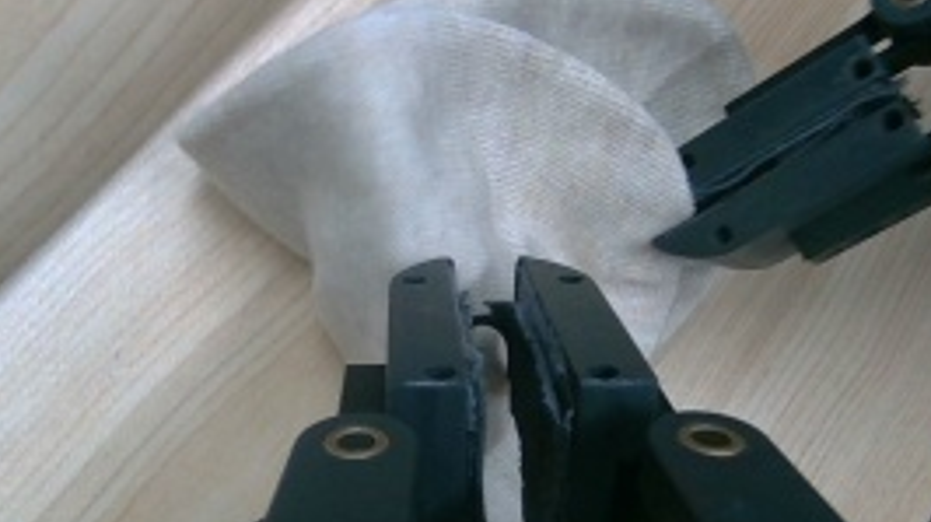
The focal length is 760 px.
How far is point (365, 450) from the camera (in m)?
0.073
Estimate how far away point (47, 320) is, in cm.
12.8
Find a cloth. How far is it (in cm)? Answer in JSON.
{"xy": [463, 131], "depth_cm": 9.9}
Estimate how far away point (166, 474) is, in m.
0.129
